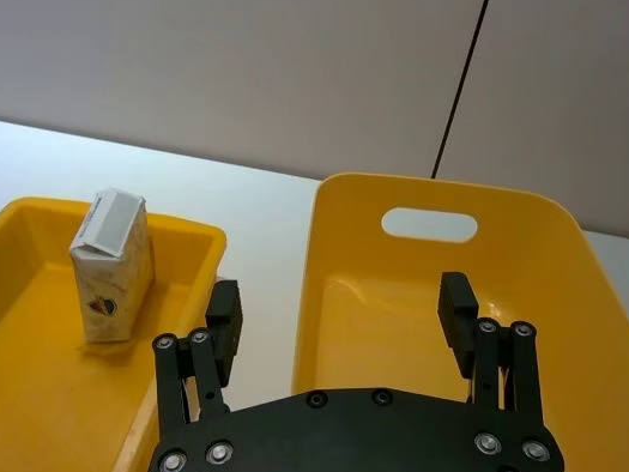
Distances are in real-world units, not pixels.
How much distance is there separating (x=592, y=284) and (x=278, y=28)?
1.153 feet

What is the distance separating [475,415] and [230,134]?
48.0 cm

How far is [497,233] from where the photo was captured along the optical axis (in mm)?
401

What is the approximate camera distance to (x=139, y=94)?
1.732 ft

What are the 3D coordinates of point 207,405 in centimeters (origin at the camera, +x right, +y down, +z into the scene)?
(-3.0, 4.7, 13.3)

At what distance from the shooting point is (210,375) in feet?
0.469

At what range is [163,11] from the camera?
0.457m

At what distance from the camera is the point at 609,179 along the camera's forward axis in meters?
0.502

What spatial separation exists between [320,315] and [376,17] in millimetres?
276

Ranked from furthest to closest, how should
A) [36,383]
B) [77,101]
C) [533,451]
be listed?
[77,101] > [36,383] > [533,451]

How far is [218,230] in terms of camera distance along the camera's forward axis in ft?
1.227

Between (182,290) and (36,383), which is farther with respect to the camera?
(182,290)

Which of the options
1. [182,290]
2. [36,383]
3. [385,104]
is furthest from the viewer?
[385,104]

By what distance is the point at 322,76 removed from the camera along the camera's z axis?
477 mm

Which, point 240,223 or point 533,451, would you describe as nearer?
point 533,451

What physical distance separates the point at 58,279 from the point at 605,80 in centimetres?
52.5

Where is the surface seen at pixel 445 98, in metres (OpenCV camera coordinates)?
(0.133, -0.140, 0.472)

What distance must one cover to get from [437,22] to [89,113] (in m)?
0.407

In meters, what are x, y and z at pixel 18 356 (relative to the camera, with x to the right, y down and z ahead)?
(-0.222, 0.090, 0.357)

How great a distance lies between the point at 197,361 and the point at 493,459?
0.286ft

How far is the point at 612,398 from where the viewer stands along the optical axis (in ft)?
0.966

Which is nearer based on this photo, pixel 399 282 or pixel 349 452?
pixel 349 452

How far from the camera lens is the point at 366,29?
435 millimetres
